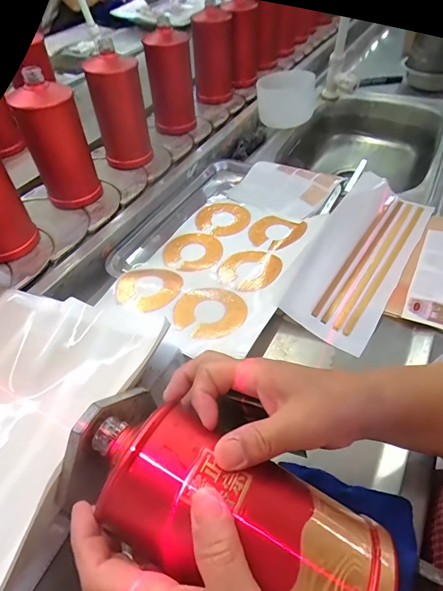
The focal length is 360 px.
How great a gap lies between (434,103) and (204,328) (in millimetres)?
888

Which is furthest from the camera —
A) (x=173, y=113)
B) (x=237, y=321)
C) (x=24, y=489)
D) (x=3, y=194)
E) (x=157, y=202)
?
(x=173, y=113)

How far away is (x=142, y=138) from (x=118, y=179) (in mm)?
86

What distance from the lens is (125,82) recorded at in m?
0.584

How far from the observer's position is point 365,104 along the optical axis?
931 mm

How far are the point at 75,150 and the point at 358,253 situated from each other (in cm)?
45.5

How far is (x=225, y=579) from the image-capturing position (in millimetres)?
165

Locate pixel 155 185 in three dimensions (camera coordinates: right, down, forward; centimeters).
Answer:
(-11.2, -18.8, 61.5)

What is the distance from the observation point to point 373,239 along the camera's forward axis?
531mm

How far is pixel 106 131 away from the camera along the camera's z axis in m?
0.648

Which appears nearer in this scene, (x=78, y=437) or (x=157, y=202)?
(x=78, y=437)

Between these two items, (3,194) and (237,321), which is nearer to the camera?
(237,321)

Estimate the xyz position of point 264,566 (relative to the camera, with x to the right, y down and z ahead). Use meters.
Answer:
(0.023, 0.143, 0.190)

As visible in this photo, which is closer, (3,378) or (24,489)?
(24,489)

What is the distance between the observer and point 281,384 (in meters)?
0.233

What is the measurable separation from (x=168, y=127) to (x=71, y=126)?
0.278 meters

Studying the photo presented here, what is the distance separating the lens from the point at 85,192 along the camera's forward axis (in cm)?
59.4

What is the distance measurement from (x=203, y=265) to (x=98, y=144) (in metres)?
0.390

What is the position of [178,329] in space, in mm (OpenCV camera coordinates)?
(-51, 40, 422)

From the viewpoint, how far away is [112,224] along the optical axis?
0.563 metres

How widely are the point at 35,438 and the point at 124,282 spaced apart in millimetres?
227

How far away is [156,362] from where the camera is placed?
370 mm

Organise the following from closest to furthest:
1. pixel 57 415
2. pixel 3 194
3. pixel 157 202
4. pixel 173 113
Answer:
pixel 57 415
pixel 3 194
pixel 157 202
pixel 173 113
